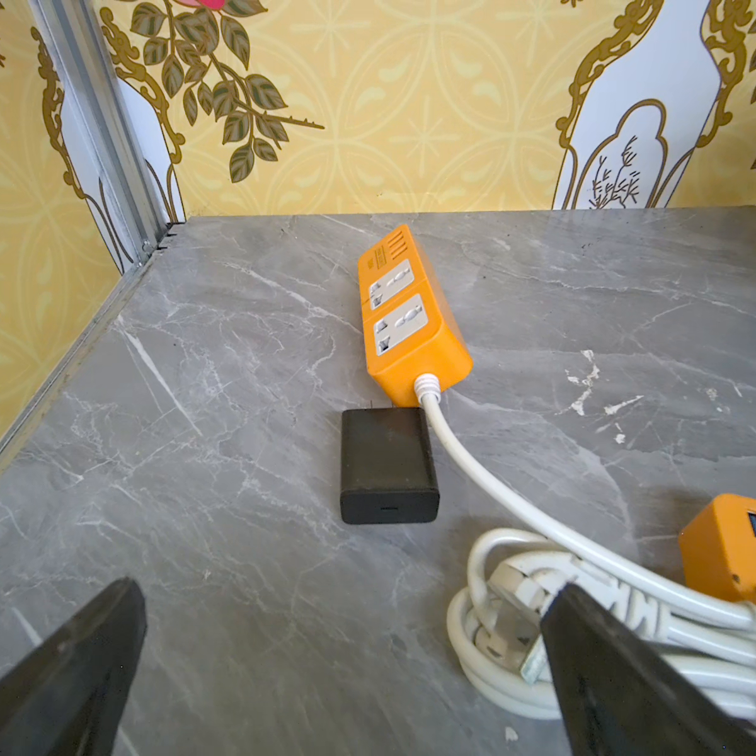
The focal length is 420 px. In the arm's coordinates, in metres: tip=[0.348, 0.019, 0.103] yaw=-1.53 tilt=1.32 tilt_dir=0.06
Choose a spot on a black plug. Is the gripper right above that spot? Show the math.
Black plug: at (385, 467)
Spot straight below the gripper: (353, 719)
Gap right in the image ≈ 0.020 m
Gap up in the image ≈ 0.086 m
Image right, in the arm's axes = (cos(yaw), sin(yaw)) = (cos(-1.53), sin(-1.53)) = (0.041, -0.999)
Image up, in the arm's axes = (-sin(yaw), cos(yaw)) = (0.999, 0.041)
Move = gap right × image right + gap up × image up = 0.020 × (0.041, -0.999) + 0.086 × (0.999, 0.041) = (0.087, -0.016) m
Target = tip + move = (0.348, 0.019) + (0.087, -0.016) = (0.435, 0.003) m
Distance to move = √(0.087² + (-0.016)²) = 0.088 m
Lined up (within 0.02 m)? 0.088 ≥ 0.02, so no
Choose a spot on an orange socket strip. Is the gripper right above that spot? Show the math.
Orange socket strip: at (411, 313)
Spot straight below the gripper: (353, 719)
Gap right in the image ≈ 0.041 m
Gap up in the image ≈ 0.168 m
Image right, in the arm's axes = (cos(yaw), sin(yaw)) = (cos(-1.53), sin(-1.53)) = (0.041, -0.999)
Image up, in the arm's axes = (-sin(yaw), cos(yaw)) = (0.999, 0.041)
Move = gap right × image right + gap up × image up = 0.041 × (0.041, -0.999) + 0.168 × (0.999, 0.041) = (0.170, -0.034) m
Target = tip + move = (0.348, 0.019) + (0.170, -0.034) = (0.518, -0.015) m
Distance to move = √(0.170² + (-0.034)²) = 0.173 m
Lined up (within 0.02 m)? 0.173 ≥ 0.02, so no
